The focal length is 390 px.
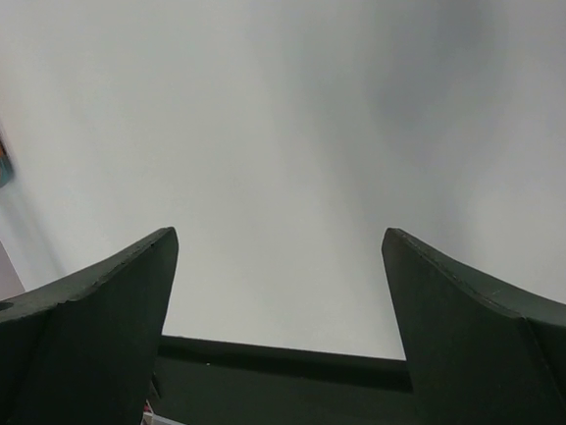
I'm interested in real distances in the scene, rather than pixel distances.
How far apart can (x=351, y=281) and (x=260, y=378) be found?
0.188m

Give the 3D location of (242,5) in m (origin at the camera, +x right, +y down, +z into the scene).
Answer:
(-0.034, -0.176, 0.317)

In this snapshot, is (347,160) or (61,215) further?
(61,215)

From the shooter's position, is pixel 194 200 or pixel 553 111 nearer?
pixel 553 111

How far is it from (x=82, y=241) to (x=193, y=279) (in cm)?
21.3

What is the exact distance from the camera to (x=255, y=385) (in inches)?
17.86

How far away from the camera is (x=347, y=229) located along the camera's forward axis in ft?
1.092

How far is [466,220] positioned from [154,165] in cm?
32.0

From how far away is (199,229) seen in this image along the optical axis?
420mm

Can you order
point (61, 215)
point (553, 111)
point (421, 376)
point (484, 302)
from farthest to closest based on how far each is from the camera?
point (61, 215) > point (553, 111) > point (421, 376) > point (484, 302)

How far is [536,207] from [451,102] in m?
0.092

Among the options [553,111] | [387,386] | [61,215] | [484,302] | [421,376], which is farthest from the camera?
[61,215]

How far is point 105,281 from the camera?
9.2 cm

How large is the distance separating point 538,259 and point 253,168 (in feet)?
0.787

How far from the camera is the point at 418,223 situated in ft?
0.989

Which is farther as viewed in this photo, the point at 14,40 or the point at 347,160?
the point at 14,40

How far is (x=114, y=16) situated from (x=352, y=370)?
440 millimetres

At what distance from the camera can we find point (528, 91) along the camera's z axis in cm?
24.0

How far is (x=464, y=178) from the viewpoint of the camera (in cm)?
27.5

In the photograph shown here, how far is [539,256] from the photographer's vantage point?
0.268 metres

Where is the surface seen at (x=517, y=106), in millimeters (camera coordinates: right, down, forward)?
(152, -69, 246)

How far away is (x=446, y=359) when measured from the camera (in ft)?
0.315

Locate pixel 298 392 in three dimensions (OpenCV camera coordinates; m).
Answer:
(0.017, 0.198, 0.422)
